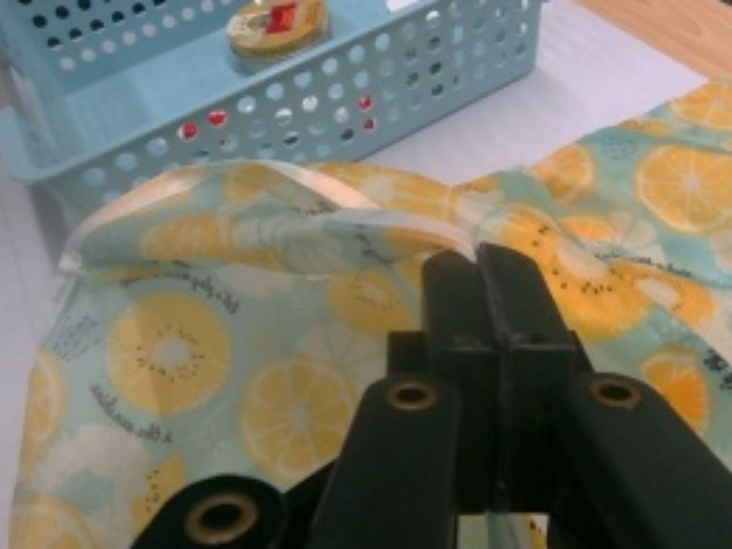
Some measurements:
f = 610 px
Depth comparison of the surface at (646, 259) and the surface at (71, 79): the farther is the surface at (71, 79).
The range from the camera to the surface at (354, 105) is 31.9 centimeters.
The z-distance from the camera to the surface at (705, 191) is 27.5 centimeters.
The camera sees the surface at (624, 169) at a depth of 29.2 centimeters.
